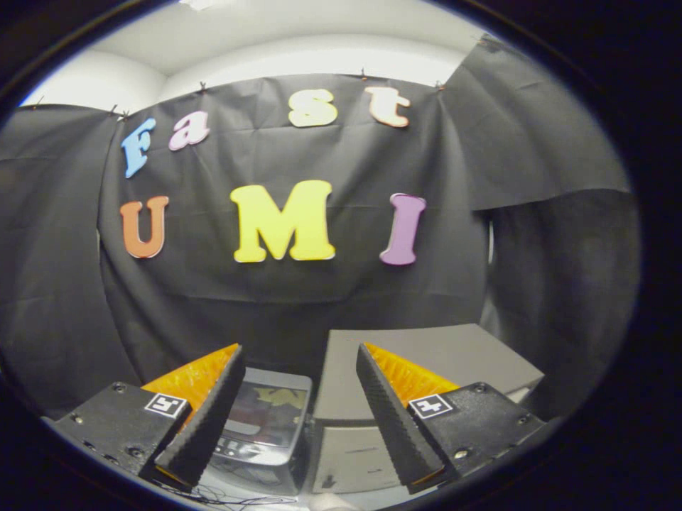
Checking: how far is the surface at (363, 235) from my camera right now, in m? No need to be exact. Roughly 0.38 meters.
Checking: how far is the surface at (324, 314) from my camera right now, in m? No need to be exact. Roughly 0.39 meters.
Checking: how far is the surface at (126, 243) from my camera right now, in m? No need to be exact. Roughly 0.35 meters.
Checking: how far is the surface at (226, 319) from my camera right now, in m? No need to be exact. Roughly 0.39 meters.
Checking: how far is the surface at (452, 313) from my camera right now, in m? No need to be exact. Roughly 0.40 meters.
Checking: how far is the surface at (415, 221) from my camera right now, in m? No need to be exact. Roughly 0.38 meters.
